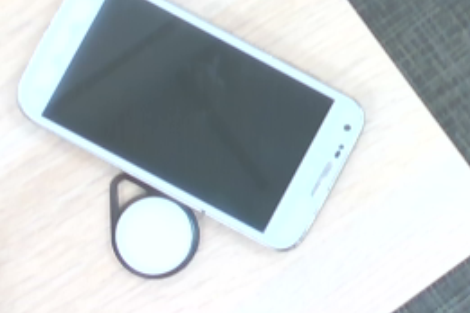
(1) When packing a bag, which of the white phone or the round tag at pixel [155, 234] is the less bulky item to fit in?
Solution: The round tag
(2) If the round tag at pixel [155, 234] were nudged away from the picture's centre line, which way would it travel, right or left?
Solution: Left
(3) Swinging the camera left or right would put the round tag at pixel [155, 234] closer to the centre of view. Which is it?
Solution: Left
(4) Which would use up more space in a suitcase: the round tag at pixel [155, 234] or the white phone?
Solution: The white phone
(5) Printing this photo line by line beginning at the top, would the round tag at pixel [155, 234] start printing later than the white phone?
Solution: Yes
